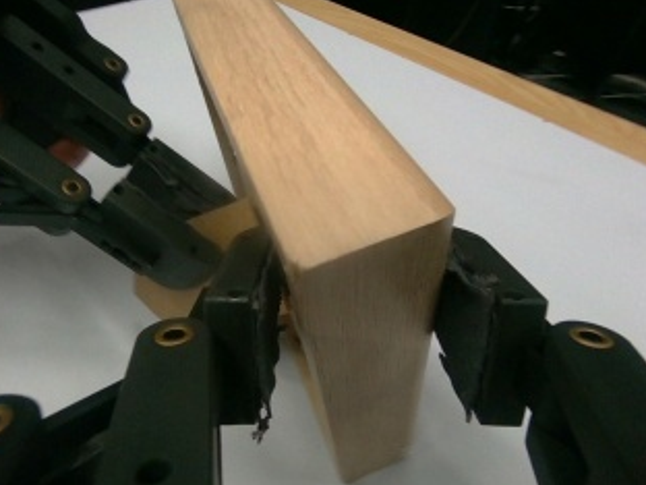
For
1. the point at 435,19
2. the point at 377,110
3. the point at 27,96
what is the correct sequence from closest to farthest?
the point at 27,96, the point at 377,110, the point at 435,19

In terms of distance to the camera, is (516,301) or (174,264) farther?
(174,264)

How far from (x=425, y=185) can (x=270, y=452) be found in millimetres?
123

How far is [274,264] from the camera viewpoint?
0.084 metres

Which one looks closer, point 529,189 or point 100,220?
point 100,220

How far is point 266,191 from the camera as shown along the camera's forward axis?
7.5 cm

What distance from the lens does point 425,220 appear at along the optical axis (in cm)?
6.9

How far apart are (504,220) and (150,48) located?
1.042 ft

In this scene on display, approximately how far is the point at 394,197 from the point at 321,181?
12 millimetres

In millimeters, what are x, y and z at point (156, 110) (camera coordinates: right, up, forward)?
(-116, 92, 309)

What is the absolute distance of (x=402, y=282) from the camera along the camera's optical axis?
0.249 feet

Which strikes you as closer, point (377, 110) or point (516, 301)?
point (516, 301)

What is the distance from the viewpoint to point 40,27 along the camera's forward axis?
13.9 cm

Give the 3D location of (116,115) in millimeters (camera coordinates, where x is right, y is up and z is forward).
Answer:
(-64, 40, 137)

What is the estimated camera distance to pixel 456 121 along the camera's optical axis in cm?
32.5

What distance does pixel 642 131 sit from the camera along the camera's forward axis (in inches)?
14.70

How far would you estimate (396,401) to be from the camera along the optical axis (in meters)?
0.106

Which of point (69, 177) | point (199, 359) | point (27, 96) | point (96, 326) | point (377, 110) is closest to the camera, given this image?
point (199, 359)

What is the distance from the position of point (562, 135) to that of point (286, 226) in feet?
1.031

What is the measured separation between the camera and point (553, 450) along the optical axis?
66 millimetres

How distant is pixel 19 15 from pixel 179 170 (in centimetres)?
6.9

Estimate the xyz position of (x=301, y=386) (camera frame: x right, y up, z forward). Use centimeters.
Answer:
(-0.9, -5.6, 17.6)

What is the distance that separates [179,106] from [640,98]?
6.212ft
